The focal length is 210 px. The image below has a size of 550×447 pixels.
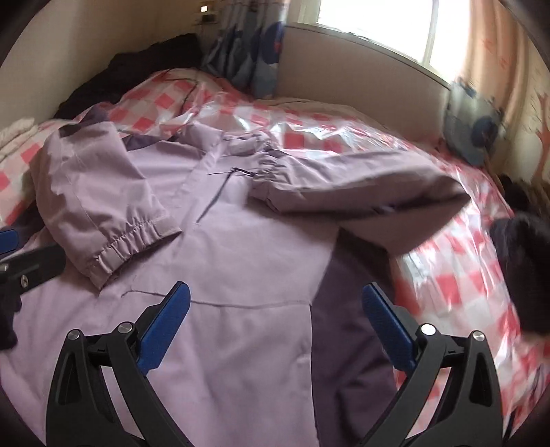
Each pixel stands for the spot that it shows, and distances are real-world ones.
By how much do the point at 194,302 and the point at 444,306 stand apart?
0.306 metres

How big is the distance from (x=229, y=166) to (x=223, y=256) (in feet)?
0.718

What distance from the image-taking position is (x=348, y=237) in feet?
0.792

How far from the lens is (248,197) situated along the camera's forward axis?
0.310 metres

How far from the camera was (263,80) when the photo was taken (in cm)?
73.9

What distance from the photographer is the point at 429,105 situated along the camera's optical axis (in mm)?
754

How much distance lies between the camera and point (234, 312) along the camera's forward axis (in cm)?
16.1

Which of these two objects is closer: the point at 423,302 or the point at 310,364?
the point at 310,364

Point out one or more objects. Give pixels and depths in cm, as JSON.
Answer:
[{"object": "dark panel", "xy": [347, 344], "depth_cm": 14.8}]

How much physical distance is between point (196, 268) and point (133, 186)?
0.453 ft

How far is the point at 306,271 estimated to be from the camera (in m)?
0.201

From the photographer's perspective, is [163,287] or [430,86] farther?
[430,86]

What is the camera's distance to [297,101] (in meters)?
0.766

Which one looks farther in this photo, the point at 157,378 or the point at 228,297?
the point at 228,297

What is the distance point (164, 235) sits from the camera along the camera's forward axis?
20.9 centimetres

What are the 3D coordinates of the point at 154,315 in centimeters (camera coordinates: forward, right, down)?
(7.7, -5.3, 4.0)

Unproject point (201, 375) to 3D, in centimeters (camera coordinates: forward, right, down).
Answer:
(11.6, -5.2, 10.7)

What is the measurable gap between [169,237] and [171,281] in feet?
0.216
